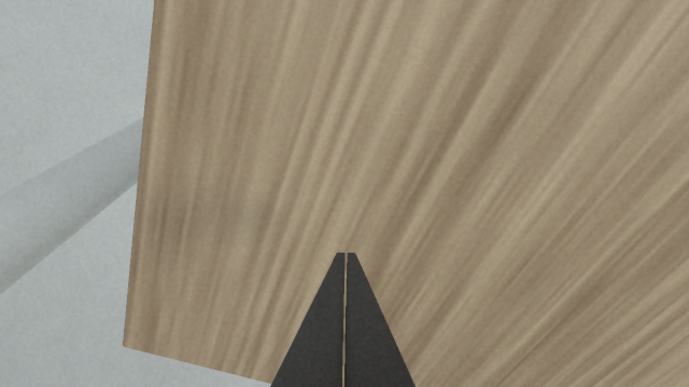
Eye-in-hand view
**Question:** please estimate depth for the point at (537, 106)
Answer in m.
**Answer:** Roughly 0.113 m.

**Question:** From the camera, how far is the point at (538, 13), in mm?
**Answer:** Close to 100 mm.

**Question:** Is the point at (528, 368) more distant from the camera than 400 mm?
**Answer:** No.

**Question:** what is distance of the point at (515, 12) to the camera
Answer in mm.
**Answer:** It's about 100 mm away.

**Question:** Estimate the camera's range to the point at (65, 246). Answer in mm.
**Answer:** The camera is 1333 mm from the point at (65, 246).

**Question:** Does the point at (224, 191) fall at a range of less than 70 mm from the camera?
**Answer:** No.

